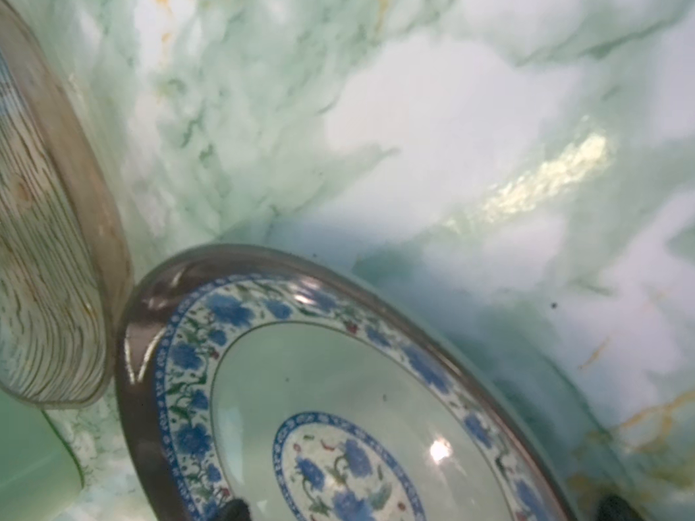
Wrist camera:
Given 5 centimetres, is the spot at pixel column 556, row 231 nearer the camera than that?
no
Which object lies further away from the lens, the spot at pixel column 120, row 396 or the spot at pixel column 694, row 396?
Seen from the camera, of the spot at pixel column 120, row 396 and the spot at pixel column 694, row 396 the further one is the spot at pixel column 120, row 396.
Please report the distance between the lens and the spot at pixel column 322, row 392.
The estimated depth of the spot at pixel column 322, row 392 from the camera is 12.0 centimetres.
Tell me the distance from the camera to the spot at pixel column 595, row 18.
The picture puts the spot at pixel column 595, row 18 at a depth of 6.3 centimetres.
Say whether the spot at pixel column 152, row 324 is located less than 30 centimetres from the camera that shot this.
yes
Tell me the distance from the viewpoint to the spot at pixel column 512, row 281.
The spot at pixel column 512, row 281 lies at roughly 8.3 centimetres from the camera.
